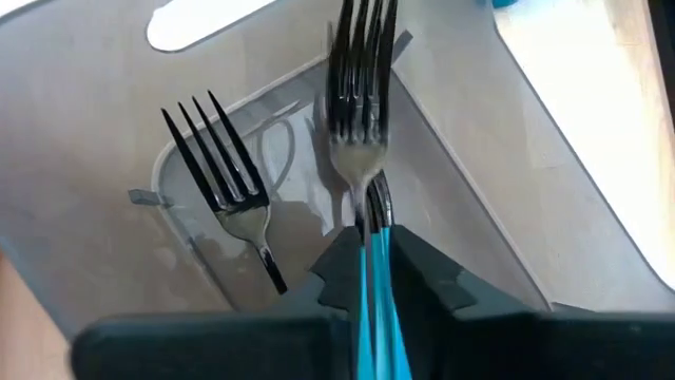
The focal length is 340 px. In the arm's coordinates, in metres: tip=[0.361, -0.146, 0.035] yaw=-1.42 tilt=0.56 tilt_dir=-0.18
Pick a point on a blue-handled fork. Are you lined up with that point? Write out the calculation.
Blue-handled fork: at (359, 137)
Where the gripper would land: (341, 246)
Error right in the picture ≈ -0.003 m
Error up in the picture ≈ 0.037 m
Picture right, in the arm's axes = (cos(yaw), sin(yaw)) = (cos(-1.42), sin(-1.42)) = (0.150, -0.989)
Picture up, in the arm's axes = (-sin(yaw), cos(yaw)) = (0.989, 0.150)
Move = error right × picture right + error up × picture up = -0.003 × (0.150, -0.989) + 0.037 × (0.989, 0.150) = (0.036, 0.009) m
Target = tip + move = (0.361, -0.146) + (0.036, 0.009) = (0.397, -0.137) m
Length of the move = √(0.036² + 0.009²) = 0.037 m
Lined up (within 0.02 m)? 0.037 ≥ 0.02, so no
